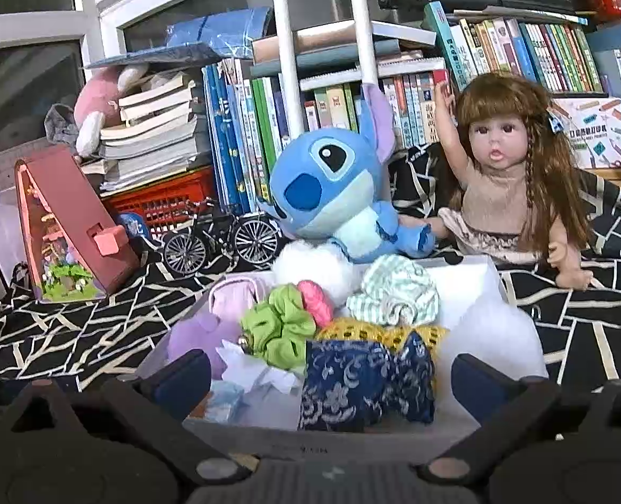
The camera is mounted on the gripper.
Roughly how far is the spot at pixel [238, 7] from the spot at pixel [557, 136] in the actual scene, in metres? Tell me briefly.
About 0.666 meters.
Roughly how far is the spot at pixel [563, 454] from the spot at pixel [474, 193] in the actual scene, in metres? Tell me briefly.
About 0.413 meters.
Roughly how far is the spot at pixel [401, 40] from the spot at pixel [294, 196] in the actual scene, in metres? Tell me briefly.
About 0.264 meters.
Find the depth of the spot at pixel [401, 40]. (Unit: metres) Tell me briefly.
It's 0.473 meters away.
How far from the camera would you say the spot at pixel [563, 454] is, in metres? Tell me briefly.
It's roughly 0.054 meters from the lens.
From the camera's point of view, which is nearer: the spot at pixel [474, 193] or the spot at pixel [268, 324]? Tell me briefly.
The spot at pixel [268, 324] sits closer.
